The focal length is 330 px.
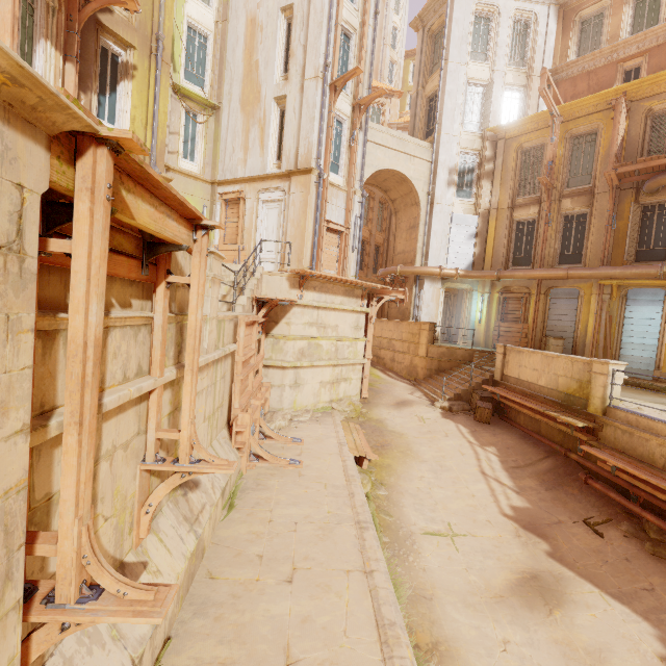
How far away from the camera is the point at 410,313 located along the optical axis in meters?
19.4

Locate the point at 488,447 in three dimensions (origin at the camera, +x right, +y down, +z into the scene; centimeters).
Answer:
(507, 375, 1086)

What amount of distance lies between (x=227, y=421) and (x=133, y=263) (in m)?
5.34

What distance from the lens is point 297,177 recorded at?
14234mm

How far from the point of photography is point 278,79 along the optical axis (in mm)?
15125

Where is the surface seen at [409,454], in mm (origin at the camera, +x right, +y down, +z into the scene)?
(2406, 3814, 10477)

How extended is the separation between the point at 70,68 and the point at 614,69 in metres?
24.0

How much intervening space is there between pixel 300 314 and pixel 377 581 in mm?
8461

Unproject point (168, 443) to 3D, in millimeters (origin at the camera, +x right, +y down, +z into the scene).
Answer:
(-2124, 1427, 4289)

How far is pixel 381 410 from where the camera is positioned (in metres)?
13.7

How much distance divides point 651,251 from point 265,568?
19.4 meters

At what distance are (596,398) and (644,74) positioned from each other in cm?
1825

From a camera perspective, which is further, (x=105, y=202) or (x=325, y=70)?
(x=325, y=70)

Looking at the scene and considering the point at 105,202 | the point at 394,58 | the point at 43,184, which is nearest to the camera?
the point at 43,184

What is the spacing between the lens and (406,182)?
750 inches

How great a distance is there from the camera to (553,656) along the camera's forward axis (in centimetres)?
515

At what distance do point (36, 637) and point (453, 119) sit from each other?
23214 millimetres

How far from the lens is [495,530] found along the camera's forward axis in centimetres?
765

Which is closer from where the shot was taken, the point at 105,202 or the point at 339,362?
the point at 105,202

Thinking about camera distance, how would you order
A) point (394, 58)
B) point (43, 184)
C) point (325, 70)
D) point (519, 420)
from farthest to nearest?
point (394, 58), point (325, 70), point (519, 420), point (43, 184)

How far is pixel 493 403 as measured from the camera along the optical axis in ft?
43.6

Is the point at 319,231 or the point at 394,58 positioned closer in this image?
the point at 319,231

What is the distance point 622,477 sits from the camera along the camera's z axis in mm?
7742
